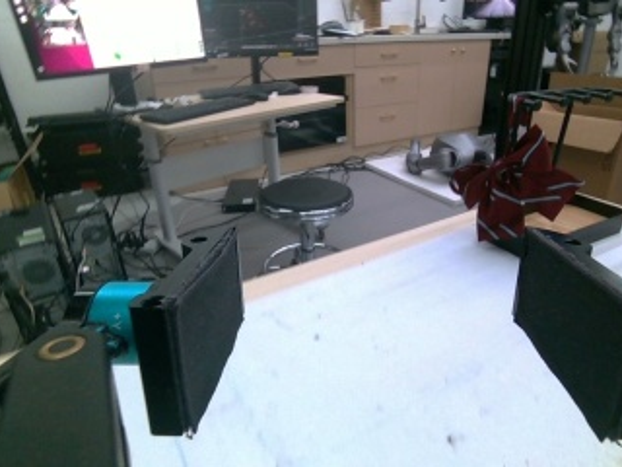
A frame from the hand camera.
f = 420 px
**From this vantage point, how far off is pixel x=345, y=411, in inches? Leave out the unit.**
13.0

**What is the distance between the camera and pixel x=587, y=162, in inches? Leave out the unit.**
71.5

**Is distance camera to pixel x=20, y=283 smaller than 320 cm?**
yes

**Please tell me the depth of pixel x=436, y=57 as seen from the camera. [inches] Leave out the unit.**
122.8

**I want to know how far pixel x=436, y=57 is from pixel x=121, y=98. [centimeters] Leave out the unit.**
236.3

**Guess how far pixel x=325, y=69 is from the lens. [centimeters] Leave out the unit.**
274.2

